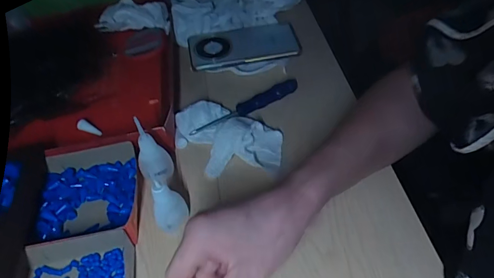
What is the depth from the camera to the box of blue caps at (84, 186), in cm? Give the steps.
Opposite edges: (43, 193), (137, 193)
True size parallel to the image plane ~ 10.2 cm
Size in pixels = 137 - 43 = 94 px
Focal length ~ 380 px
Distance from the camera = focal length * true size / size in pixels = 380 * 10.2 / 94 = 41.2 cm
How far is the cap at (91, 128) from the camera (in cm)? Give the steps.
Opposite edges: (76, 124), (102, 132)
True size parallel to the image plane ~ 3.6 cm
Size in pixels = sqrt((102 - 76)**2 + (132 - 124)**2) = 27 px
Distance from the camera = focal length * true size / size in pixels = 380 * 3.6 / 27 = 50.7 cm
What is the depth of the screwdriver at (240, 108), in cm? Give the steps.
Opposite edges: (190, 134), (297, 82)
True size parallel to the image plane ~ 15.4 cm
Size in pixels = sqrt((297 - 190)**2 + (134 - 82)**2) = 119 px
Distance from the camera = focal length * true size / size in pixels = 380 * 15.4 / 119 = 49.2 cm
